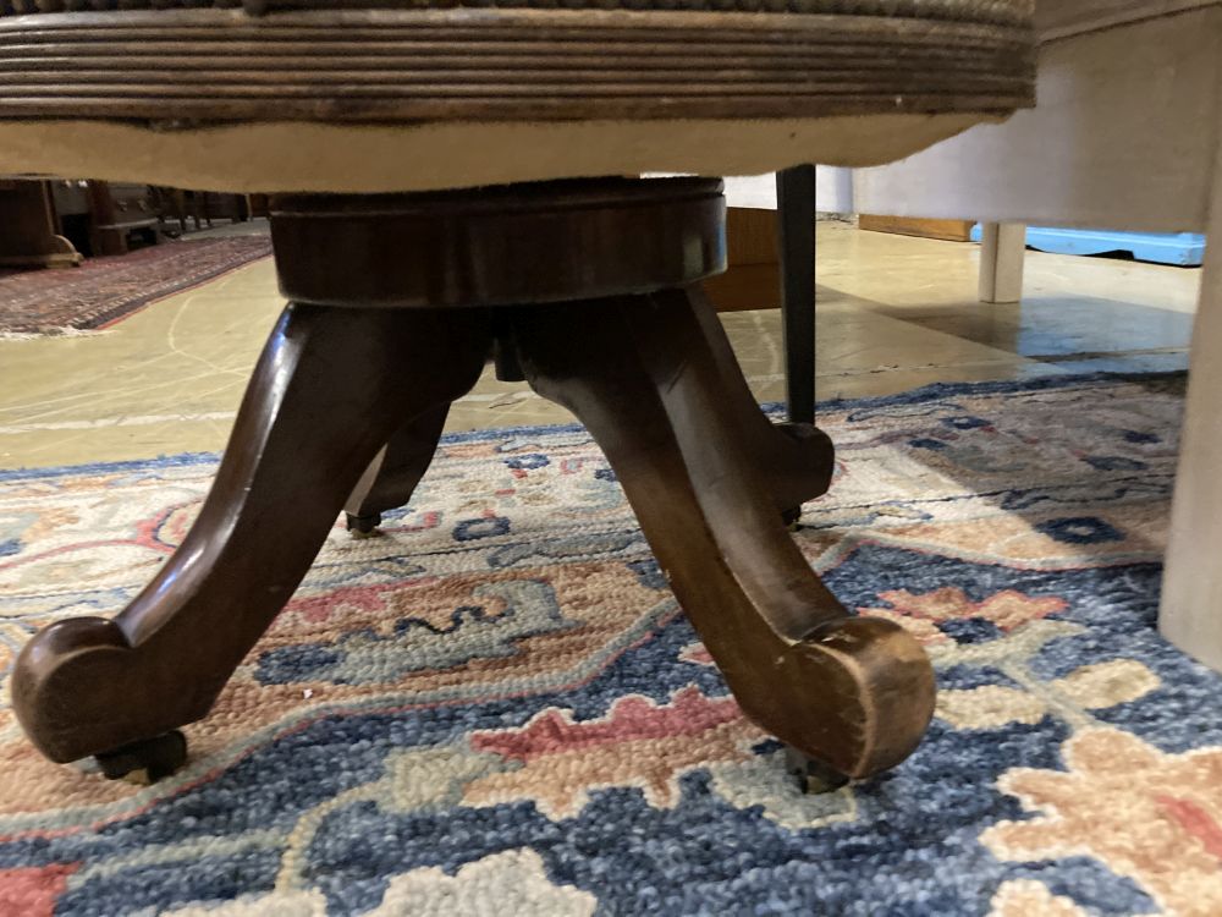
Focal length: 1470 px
Determine whether the mahogany chair base is narrower than 60cm.

Yes

Report the depth value at the mahogany chair base.

78.7cm

How distant is the metal caster roller located at (146, 758) from the mahogany chair base located at (394, 421)?

21.5cm

